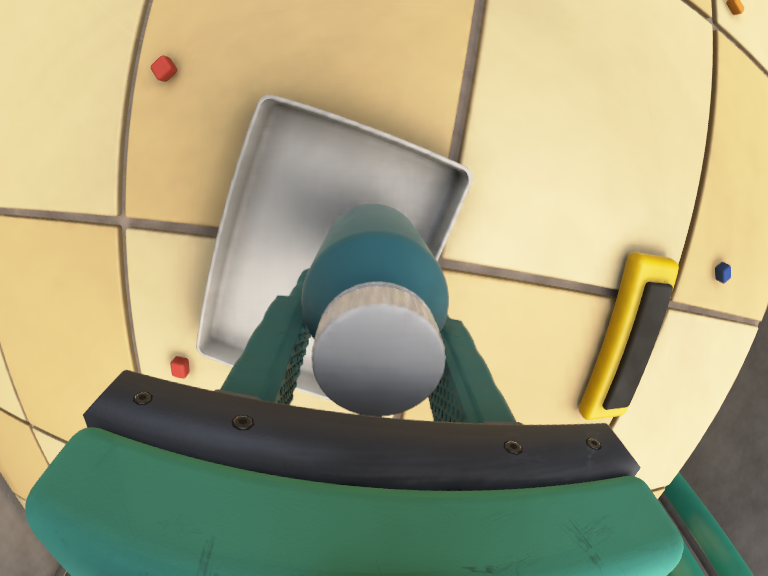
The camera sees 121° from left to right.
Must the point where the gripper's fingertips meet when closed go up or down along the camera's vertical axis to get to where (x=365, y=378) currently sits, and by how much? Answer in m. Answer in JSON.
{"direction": "down", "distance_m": 0.021}

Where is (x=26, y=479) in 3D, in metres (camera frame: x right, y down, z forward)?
(-0.663, 0.355, 0.366)

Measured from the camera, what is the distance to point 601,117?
0.735 feet

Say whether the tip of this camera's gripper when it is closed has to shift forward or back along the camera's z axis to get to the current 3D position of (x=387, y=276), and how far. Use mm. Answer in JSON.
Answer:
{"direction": "back", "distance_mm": 91}

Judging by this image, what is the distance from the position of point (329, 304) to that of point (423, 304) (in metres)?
0.029

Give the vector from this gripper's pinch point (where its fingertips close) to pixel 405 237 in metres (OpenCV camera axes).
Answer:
(0.018, -0.023, -0.077)

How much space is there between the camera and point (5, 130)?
0.623ft

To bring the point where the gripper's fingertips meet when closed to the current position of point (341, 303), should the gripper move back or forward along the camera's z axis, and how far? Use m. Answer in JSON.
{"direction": "back", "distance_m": 0.108}

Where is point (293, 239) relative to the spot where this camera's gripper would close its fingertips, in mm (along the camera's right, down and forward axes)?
(-53, -38, 37)

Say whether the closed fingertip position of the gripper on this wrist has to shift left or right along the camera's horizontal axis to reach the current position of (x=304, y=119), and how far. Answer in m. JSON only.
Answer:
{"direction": "left", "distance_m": 0.043}

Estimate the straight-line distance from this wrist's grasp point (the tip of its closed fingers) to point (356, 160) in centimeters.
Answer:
9.2

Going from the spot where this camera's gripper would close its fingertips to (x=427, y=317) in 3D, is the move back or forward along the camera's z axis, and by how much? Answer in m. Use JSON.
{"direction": "back", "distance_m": 0.111}

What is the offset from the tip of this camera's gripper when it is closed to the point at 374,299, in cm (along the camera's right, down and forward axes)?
(0.7, -0.2, -11.3)

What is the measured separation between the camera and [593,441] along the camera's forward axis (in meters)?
0.075

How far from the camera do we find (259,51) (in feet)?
0.660

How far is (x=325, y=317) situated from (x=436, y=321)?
4.4cm

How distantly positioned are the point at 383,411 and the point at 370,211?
104mm

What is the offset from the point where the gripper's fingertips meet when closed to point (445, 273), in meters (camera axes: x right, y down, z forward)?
(0.055, -0.015, 0.056)

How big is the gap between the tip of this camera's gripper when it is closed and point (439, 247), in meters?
0.057

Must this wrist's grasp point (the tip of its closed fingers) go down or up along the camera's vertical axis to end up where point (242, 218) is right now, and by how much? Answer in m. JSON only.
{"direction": "up", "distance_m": 0.053}
